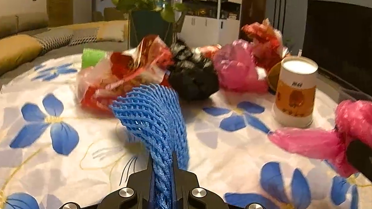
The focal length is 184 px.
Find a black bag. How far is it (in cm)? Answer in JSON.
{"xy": [193, 78], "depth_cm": 21.9}
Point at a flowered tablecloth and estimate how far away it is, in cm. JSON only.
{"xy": [24, 137], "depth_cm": 15.0}
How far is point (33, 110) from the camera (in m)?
0.188
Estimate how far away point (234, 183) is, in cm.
13.7
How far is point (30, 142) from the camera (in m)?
0.148
